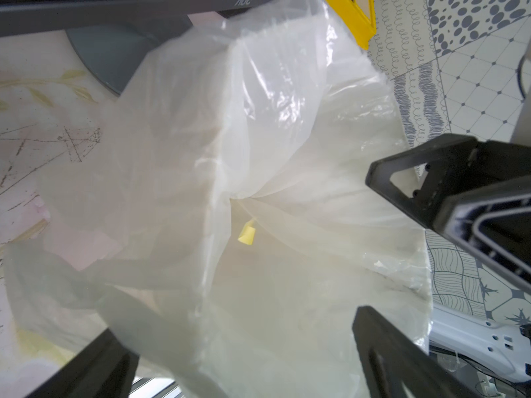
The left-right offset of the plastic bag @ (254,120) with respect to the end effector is 2 mm to the right.
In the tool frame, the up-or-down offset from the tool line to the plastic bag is 71 mm up.
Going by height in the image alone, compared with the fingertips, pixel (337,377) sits lower.
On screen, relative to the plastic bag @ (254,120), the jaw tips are lower.
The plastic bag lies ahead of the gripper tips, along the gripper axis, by 38 mm.
